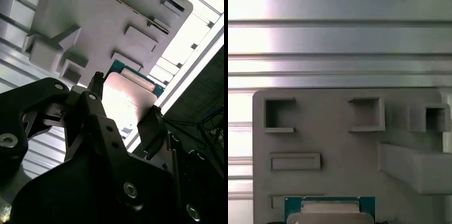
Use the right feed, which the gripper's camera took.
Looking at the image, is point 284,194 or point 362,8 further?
point 362,8

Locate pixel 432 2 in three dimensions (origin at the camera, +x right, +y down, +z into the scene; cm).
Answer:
(11.0, -13.1, 38.3)

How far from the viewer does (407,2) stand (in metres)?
0.379

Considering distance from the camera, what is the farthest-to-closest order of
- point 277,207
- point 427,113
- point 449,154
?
point 427,113, point 277,207, point 449,154

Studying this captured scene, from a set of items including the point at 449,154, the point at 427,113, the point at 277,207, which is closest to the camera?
the point at 449,154

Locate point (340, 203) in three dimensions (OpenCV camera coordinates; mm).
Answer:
(0, 47, 159)

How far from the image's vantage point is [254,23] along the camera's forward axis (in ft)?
1.171

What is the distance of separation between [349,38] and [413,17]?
82mm

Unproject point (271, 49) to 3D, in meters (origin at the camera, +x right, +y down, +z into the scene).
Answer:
(-0.080, -0.073, 0.357)

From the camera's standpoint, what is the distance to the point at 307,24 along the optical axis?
36.5 centimetres

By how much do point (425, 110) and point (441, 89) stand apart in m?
0.066

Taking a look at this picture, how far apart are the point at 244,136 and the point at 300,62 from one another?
108 mm

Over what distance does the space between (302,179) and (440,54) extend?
220 mm

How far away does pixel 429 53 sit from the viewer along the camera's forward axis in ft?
1.249

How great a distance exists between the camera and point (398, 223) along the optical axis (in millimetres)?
361

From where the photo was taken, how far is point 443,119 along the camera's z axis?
0.337 meters

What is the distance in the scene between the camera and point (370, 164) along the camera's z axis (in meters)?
0.360

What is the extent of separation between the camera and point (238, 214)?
345 mm

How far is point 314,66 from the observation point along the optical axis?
36.3 cm

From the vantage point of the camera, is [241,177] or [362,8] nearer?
[241,177]

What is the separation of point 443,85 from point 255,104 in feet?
0.731

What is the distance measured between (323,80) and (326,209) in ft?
0.749
